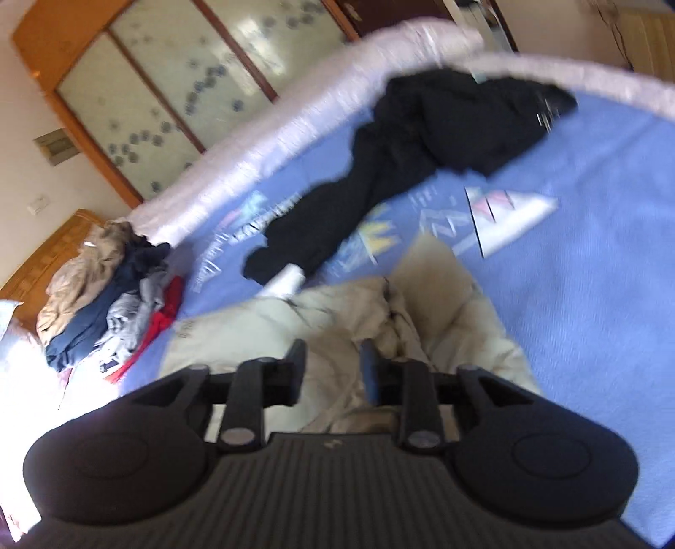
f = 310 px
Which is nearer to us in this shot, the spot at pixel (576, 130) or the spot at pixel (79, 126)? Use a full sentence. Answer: In the depth comparison of the spot at pixel (576, 130) and the spot at pixel (79, 126), the closer one is the spot at pixel (576, 130).
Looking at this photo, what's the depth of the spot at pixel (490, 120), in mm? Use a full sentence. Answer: The range from the camera to the spot at pixel (490, 120) is 297 mm.
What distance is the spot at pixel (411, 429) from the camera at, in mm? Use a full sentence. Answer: The spot at pixel (411, 429) appears at a camera distance of 60 mm.
